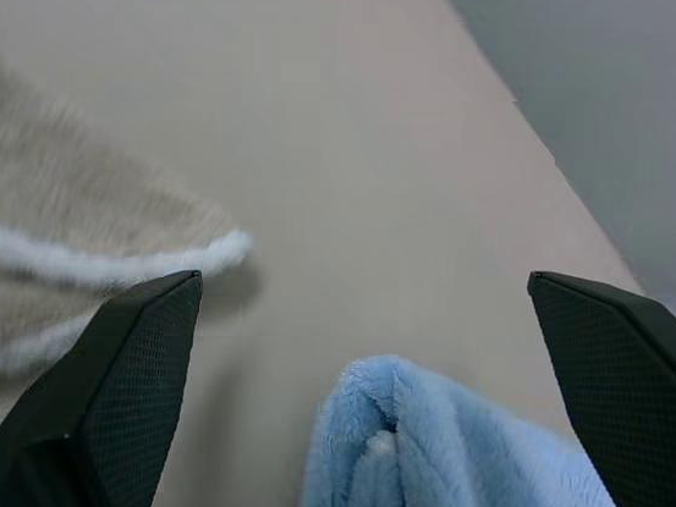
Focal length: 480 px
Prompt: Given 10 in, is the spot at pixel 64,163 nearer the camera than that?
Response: Yes

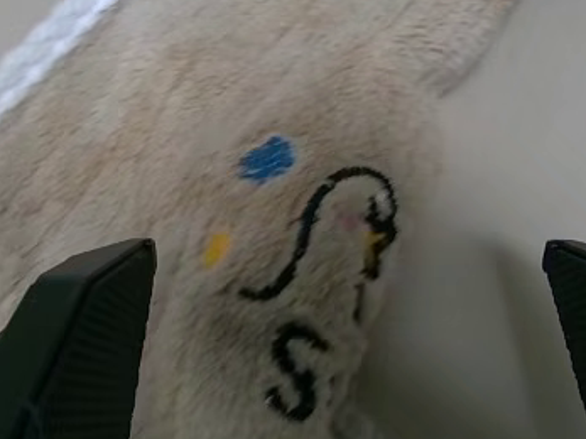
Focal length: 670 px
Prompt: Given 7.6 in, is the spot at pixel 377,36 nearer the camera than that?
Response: Yes

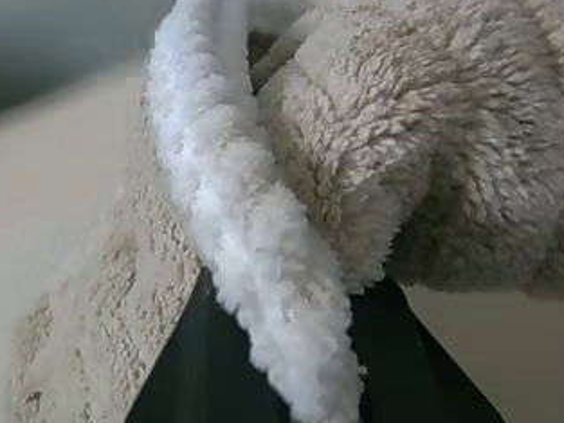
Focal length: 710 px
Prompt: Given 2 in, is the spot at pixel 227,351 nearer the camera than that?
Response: No

